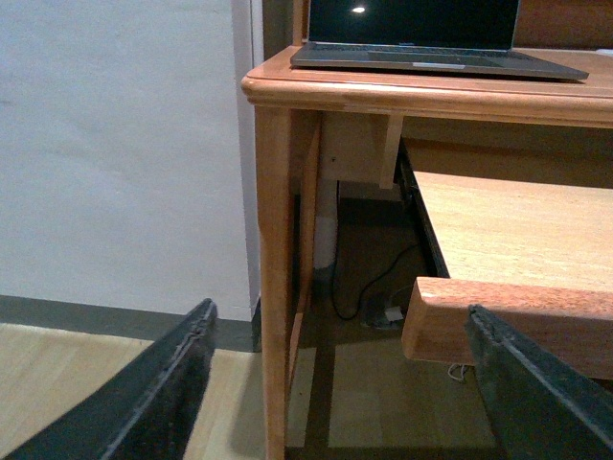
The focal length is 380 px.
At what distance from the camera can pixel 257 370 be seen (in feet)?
2.983

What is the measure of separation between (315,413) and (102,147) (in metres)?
0.695

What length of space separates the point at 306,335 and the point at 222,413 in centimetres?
28.3

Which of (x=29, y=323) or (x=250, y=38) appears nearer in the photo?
(x=250, y=38)

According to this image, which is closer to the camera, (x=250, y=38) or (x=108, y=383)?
(x=108, y=383)

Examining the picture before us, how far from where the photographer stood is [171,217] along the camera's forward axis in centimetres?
77.6

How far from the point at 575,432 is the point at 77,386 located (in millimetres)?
1016

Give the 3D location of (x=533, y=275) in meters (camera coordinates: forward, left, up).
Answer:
(0.235, -0.141, -0.025)

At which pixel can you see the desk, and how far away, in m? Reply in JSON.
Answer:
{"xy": [383, 90], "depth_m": 0.329}

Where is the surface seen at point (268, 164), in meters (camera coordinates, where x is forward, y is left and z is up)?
(0.394, 0.039, 0.073)

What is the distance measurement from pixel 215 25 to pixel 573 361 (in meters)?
0.621

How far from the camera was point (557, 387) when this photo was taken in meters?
0.070

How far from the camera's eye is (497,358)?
8.6cm

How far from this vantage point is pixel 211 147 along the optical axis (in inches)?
27.21

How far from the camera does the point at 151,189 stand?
2.450ft

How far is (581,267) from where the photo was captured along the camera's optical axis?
0.246 m

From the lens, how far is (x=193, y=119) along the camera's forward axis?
0.667 metres

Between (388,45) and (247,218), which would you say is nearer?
(388,45)
